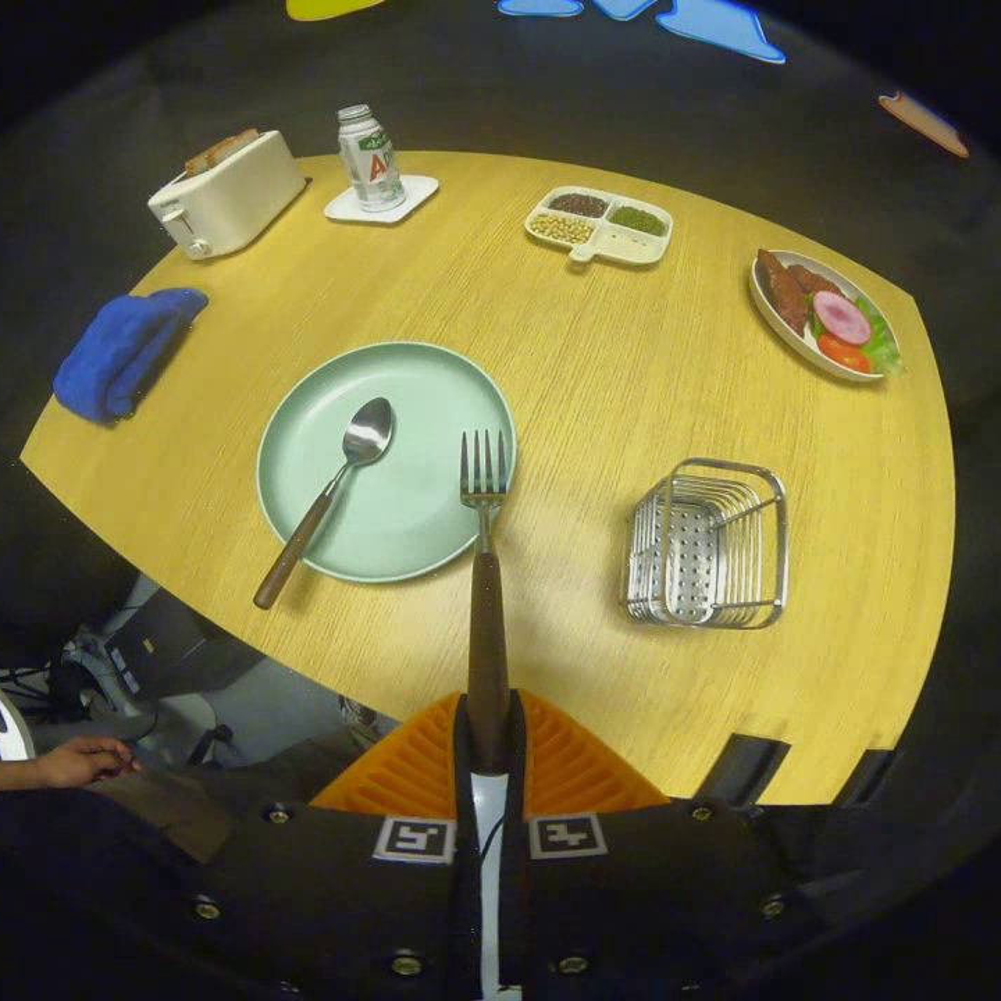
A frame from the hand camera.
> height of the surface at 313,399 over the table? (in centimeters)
1.6
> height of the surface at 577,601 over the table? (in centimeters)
0.0
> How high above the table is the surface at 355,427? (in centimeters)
1.7
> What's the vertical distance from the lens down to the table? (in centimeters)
32.7
